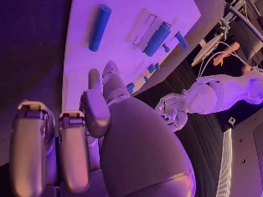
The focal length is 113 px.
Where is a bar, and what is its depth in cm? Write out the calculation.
Location: (100, 26)
Edges: (91, 50), (106, 6)
Span in pixels = √((106 − 91)² + (50 − 6)²) = 46 px
Real span ≈ 4.9 cm
Distance from the camera = focal length × real span ÷ span in pixels = 113 × 4.9 ÷ 46 = 12.0 cm
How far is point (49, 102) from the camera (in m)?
0.193
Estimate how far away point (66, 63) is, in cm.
14.9
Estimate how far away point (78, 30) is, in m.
0.120
